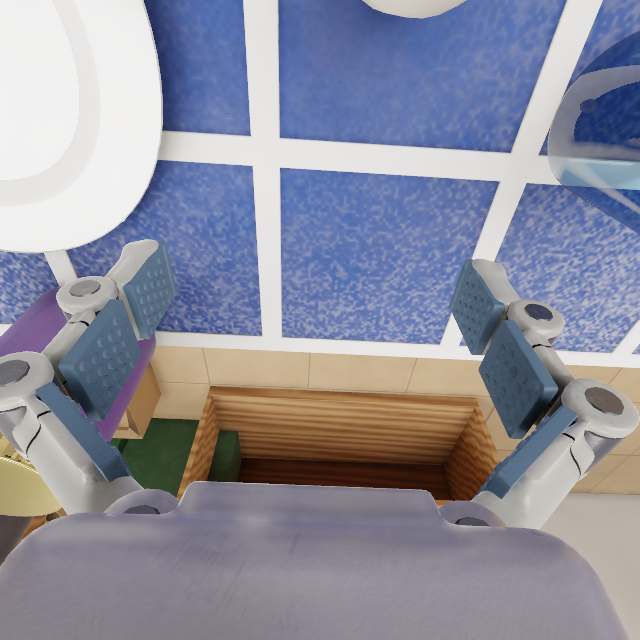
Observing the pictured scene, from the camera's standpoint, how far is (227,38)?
17.9cm

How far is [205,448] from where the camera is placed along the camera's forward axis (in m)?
1.401

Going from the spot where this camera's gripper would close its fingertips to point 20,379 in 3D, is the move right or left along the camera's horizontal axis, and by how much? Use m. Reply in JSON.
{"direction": "left", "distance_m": 0.063}

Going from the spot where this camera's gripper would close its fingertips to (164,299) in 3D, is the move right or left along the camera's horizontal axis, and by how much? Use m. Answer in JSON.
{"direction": "left", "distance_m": 0.054}

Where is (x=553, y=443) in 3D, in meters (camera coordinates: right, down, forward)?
(0.048, 0.025, 0.076)

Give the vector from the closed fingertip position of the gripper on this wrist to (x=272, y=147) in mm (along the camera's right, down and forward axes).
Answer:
(-25, -80, 69)

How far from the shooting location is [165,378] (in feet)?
4.844

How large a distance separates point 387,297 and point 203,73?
0.179 meters

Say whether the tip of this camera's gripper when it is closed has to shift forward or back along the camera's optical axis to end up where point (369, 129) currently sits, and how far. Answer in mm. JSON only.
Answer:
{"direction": "forward", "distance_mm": 65}

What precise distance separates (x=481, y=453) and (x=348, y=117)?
1504 millimetres

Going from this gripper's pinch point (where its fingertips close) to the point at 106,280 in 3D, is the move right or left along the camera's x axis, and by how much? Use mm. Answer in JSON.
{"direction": "left", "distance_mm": 61}

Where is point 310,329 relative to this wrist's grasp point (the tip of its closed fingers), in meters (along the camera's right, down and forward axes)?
(-0.006, 0.025, 0.160)

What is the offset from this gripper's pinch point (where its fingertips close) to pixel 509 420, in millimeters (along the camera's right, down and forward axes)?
(54, 45, -38)

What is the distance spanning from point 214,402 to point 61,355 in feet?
4.870

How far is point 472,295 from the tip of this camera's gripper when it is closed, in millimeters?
56

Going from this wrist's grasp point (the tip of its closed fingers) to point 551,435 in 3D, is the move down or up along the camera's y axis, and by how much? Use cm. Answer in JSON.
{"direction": "down", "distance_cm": 4.1}

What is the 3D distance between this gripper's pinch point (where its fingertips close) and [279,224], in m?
0.112

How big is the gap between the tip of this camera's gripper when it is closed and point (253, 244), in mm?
124

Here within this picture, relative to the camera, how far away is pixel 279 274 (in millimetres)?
263

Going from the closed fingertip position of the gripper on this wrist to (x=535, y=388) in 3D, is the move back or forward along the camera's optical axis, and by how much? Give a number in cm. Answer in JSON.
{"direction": "back", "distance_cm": 4.9}
